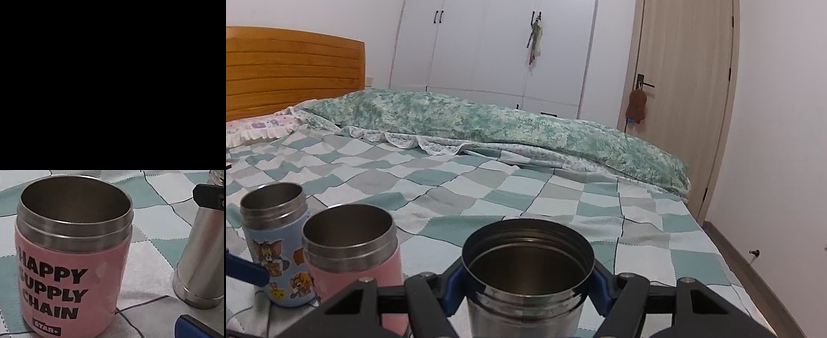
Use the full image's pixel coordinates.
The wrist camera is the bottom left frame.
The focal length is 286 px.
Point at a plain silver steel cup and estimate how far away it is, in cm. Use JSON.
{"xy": [212, 237], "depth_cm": 23.5}
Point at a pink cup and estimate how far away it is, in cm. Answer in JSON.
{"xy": [72, 260], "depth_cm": 16.8}
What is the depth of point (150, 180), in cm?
54.5
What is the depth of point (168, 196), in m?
0.497
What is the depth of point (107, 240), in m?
0.169
